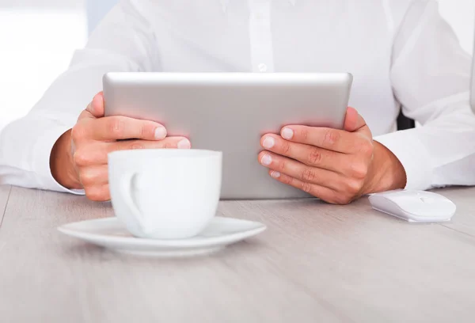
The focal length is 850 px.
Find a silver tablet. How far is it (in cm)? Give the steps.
Position in the image: (231, 115)
Opposite edges: (105, 101), (340, 127)
Size in the image = √((340 − 105)² + (127 − 101)²) = 236 px
Physical size ≈ 23.2 cm
Distance from the camera = focal length × physical size / size in the image = 850 × 23.2 / 236 = 83.6 cm
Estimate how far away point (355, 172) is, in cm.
90.0
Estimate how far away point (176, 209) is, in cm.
64.6
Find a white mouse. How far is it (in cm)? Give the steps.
Position in the image: (414, 205)
Opposite edges: (369, 199), (454, 210)
Size in the image = √((454 − 369)² + (210 − 199)²) = 86 px
Physical size ≈ 8.2 cm
Distance from the camera = focal length × physical size / size in the image = 850 × 8.2 / 86 = 81.0 cm
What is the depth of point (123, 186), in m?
0.646
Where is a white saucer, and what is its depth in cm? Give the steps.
Position in the image: (162, 247)
Opposite edges: (58, 228), (264, 229)
Size in the image = √((264 − 58)² + (229 − 228)²) = 206 px
Physical size ≈ 15.9 cm
Distance from the camera = focal length × physical size / size in the image = 850 × 15.9 / 206 = 65.6 cm
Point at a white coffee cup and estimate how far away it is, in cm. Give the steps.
Position in the image: (165, 191)
Opposite edges: (110, 191), (220, 191)
Size in the image = 220 − 110 = 110 px
Physical size ≈ 8.4 cm
Distance from the camera = focal length × physical size / size in the image = 850 × 8.4 / 110 = 64.9 cm
